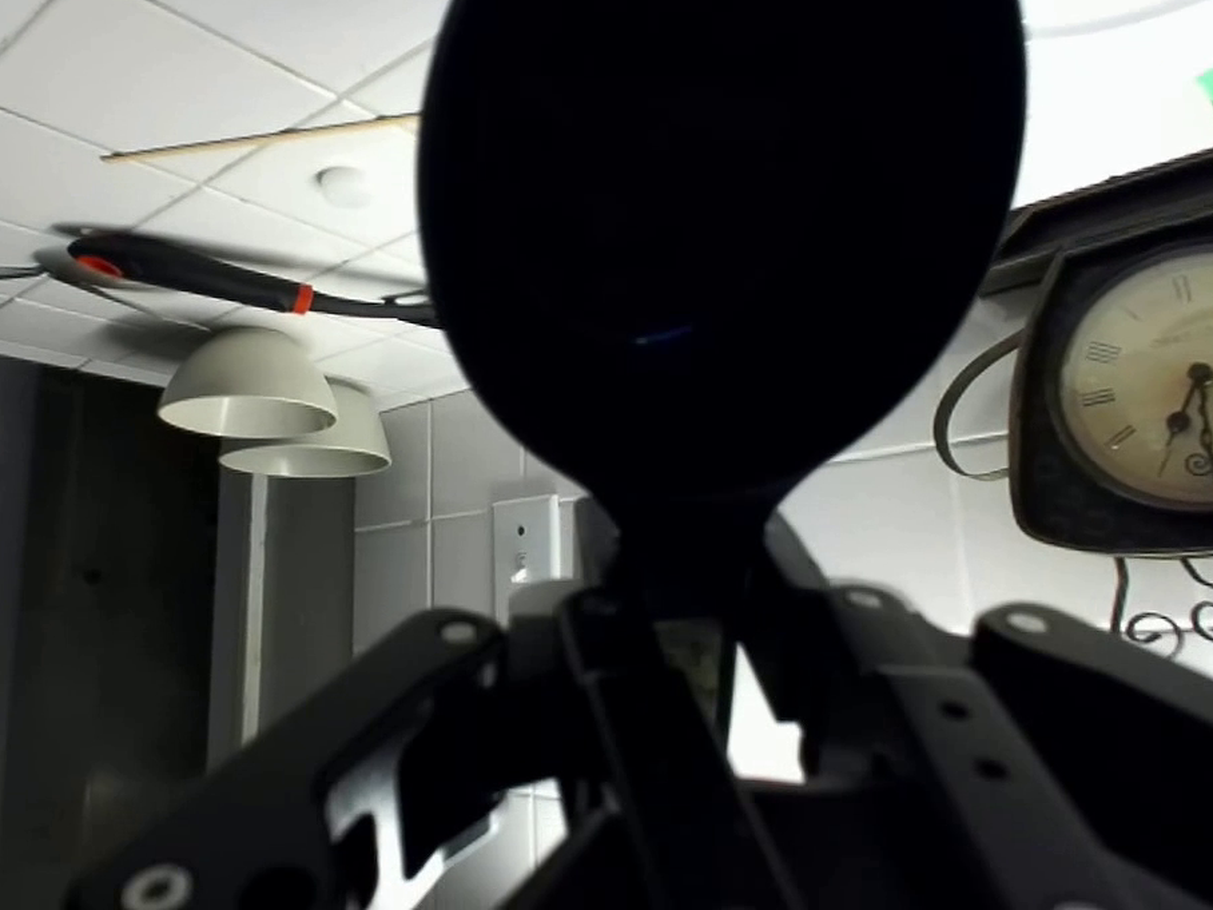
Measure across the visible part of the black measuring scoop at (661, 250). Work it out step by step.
Actual span ~ 7.7 cm
Edges: (422, 250), (994, 250)
Apparent span = 994 - 422 = 572 px
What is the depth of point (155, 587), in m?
2.895
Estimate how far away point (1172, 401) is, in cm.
49.8
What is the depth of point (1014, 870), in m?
0.074
